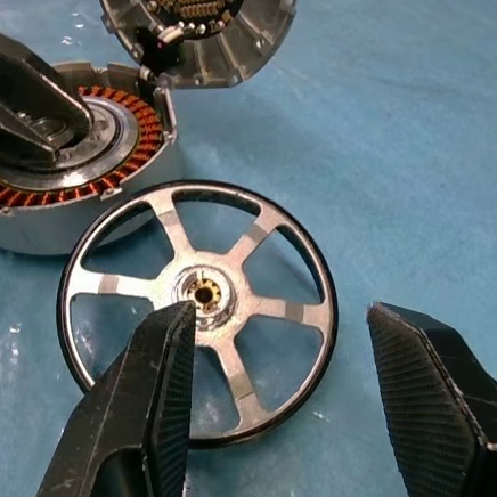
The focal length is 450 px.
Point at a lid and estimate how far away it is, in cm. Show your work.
Location: (186, 42)
Edges: (122, 43), (280, 43)
Size in pixels = 280 - 122 = 158 px
True size ≈ 6.6 cm
Distance = focal length * true size / size in pixels = 450 * 6.6 / 158 = 18.8 cm
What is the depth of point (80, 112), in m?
0.172
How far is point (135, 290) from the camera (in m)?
0.129
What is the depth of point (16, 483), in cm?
12.7
